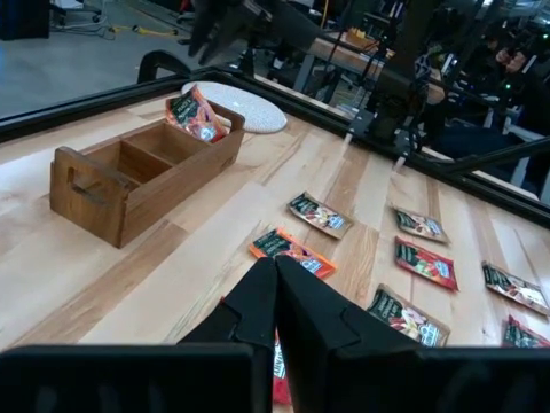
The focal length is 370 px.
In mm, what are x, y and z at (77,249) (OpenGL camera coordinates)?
(-161, -35, -289)

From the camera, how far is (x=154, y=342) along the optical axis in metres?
0.25

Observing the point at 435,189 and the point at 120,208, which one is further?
the point at 435,189

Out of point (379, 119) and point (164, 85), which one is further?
point (379, 119)

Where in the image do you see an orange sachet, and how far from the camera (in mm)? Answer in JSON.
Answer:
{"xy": [193, 115], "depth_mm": 445}

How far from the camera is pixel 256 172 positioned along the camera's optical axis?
505 millimetres

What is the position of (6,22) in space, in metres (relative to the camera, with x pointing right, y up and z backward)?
(-2.104, 1.445, -2.726)

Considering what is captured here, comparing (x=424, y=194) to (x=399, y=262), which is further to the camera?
(x=424, y=194)

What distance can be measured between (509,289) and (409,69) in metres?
0.37

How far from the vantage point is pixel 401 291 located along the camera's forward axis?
0.40 metres

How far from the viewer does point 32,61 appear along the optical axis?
2.59 meters

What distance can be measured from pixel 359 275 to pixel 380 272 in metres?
0.03

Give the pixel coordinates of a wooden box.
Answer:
[143,172]

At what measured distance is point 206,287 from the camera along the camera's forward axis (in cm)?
30.6

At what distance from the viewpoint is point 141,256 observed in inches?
12.13

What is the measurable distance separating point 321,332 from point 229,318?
0.02m

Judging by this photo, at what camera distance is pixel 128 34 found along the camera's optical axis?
385.1 centimetres

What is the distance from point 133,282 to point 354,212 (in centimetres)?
31.5

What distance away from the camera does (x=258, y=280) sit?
0.288ft
